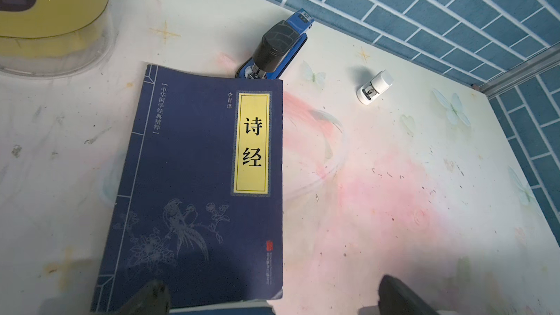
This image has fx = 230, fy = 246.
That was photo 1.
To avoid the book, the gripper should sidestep right.
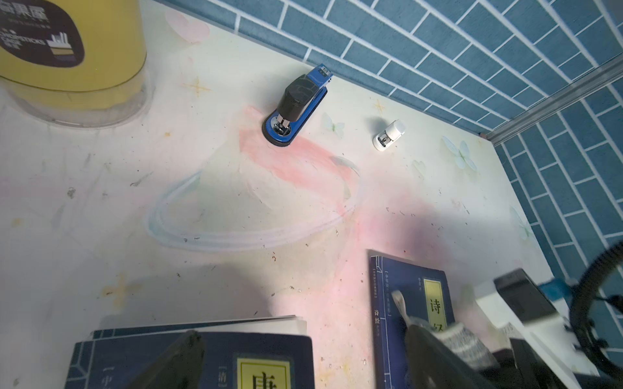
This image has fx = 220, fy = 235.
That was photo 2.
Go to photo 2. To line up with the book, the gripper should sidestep right.
